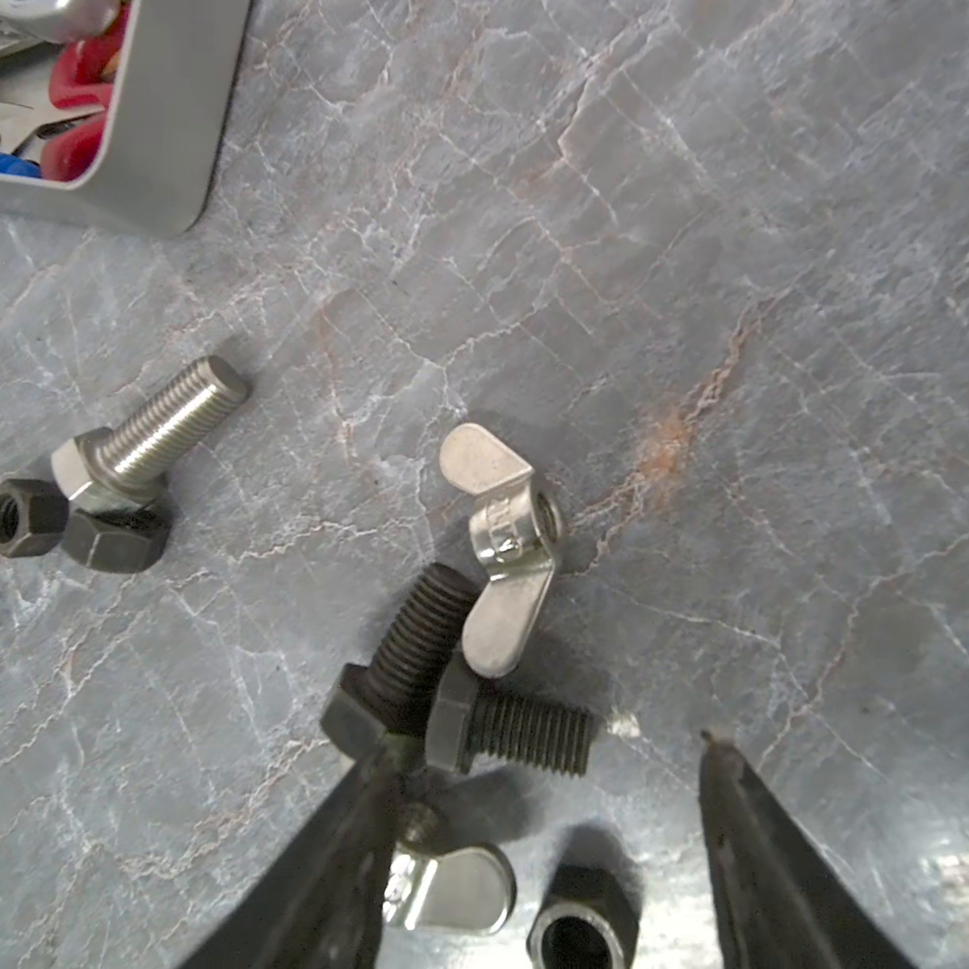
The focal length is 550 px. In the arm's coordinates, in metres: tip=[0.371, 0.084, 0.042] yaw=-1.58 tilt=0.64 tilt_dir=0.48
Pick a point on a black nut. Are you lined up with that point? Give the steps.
Black nut: at (580, 923)
Going straight down, the gripper lands at: (574, 731)
Gap right in the image ≈ -0.001 m
Gap up in the image ≈ -0.040 m
Image right, in the arm's axes = (cos(yaw), sin(yaw)) = (cos(-1.58), sin(-1.58)) = (-0.009, -1.000)
Image up, in the arm's axes = (-sin(yaw), cos(yaw)) = (1.000, -0.009)
Move = gap right × image right + gap up × image up = -0.001 × (-0.009, -1.000) + (-0.040) × (1.000, -0.009) = (-0.040, 0.001) m
Goal = tip + move = (0.371, 0.084) + (-0.040, 0.001) = (0.331, 0.085) m
Length of the move = √((-0.040)² + 0.001²) = 0.040 m
Lined up (within 0.02 m)? 0.040 ≥ 0.02, so no
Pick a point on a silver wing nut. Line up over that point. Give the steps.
Silver wing nut: at (506, 538)
Going straight down, the gripper lands at: (574, 731)
Gap right in the image ≈ -0.012 m
Gap up in the image ≈ 0.038 m
Image right, in the arm's axes = (cos(yaw), sin(yaw)) = (cos(-1.58), sin(-1.58)) = (-0.009, -1.000)
Image up, in the arm's axes = (-sin(yaw), cos(yaw)) = (1.000, -0.009)
Move = gap right × image right + gap up × image up = -0.012 × (-0.009, -1.000) + 0.038 × (1.000, -0.009) = (0.038, 0.012) m
Goal = tip + move = (0.371, 0.084) + (0.038, 0.012) = (0.409, 0.096) m
Length of the move = √(0.038² + 0.012²) = 0.040 m
Lined up already (within 0.02 m)? 0.040 ≥ 0.02, so no
